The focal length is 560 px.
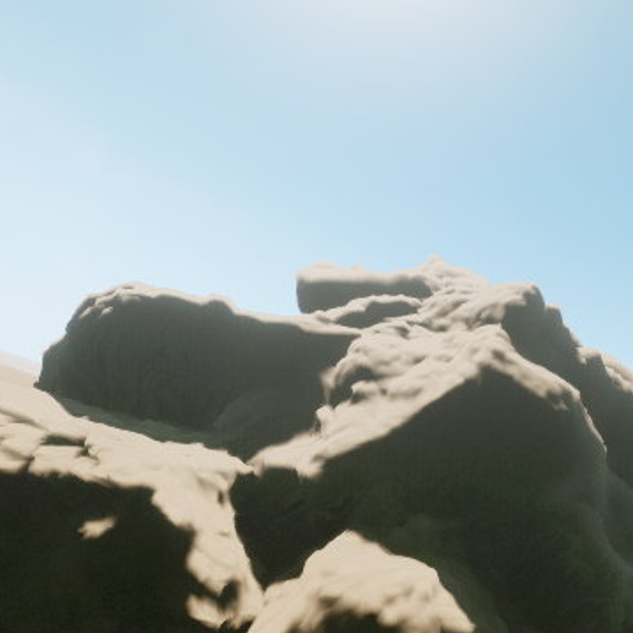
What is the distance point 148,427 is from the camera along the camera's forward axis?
4417cm

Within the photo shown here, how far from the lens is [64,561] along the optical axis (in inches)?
1169

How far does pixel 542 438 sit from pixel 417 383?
32.7 ft

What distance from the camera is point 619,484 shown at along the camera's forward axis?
48962mm

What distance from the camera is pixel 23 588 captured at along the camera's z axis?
98.9 feet

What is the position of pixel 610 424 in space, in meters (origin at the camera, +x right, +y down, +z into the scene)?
(32.30, 11.99, 57.33)

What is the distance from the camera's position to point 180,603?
26.0 m

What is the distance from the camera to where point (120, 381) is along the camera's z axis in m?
52.7

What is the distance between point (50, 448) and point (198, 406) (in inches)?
765

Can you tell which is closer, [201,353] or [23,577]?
[23,577]

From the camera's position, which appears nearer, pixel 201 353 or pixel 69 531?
pixel 69 531

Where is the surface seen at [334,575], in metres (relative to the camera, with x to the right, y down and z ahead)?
(1.06, 13.27, 28.41)

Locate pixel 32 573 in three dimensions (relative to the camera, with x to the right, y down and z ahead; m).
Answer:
(-14.00, 13.15, 30.53)

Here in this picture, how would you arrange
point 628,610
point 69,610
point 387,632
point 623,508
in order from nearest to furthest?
point 387,632, point 69,610, point 628,610, point 623,508

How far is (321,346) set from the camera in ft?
168

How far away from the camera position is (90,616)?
27.0 m

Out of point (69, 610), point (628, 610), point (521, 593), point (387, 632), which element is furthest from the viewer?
point (628, 610)

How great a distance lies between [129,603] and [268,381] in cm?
2536

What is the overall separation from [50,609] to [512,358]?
3365cm

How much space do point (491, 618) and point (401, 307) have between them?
34.3m

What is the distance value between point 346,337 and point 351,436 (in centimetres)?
1571

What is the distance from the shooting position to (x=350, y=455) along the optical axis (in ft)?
121

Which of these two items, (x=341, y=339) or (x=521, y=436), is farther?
(x=341, y=339)
